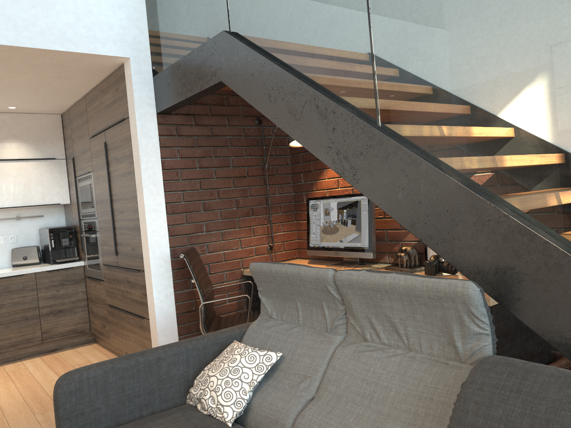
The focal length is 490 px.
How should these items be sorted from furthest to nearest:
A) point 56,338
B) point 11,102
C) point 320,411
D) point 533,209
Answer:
point 56,338
point 11,102
point 320,411
point 533,209

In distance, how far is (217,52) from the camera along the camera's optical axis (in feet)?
9.40

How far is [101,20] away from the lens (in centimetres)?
342

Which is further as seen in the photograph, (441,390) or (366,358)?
(366,358)

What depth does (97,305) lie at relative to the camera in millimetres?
4762

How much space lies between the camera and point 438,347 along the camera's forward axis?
66.2 inches

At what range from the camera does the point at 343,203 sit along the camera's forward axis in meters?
3.66

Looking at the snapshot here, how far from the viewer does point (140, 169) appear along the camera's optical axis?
3562mm

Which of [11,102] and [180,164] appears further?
[11,102]

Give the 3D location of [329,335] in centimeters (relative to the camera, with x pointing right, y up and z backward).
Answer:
(18, -51, -208)

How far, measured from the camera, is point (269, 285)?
2430 millimetres

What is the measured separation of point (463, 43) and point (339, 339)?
3.99 ft

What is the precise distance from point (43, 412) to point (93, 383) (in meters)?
1.67

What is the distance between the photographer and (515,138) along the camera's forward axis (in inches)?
61.2

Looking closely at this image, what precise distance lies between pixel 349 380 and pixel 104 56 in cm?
280

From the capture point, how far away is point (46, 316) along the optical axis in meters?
4.81

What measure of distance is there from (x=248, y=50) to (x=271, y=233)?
185cm

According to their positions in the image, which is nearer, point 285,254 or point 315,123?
point 315,123

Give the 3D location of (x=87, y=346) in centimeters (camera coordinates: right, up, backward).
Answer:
(-198, -133, -494)

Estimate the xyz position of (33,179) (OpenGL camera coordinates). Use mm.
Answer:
(-2562, 354, -5021)

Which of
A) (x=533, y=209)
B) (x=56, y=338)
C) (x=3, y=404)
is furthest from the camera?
(x=56, y=338)

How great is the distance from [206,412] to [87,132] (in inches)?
127

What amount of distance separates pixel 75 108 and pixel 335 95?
11.3 ft
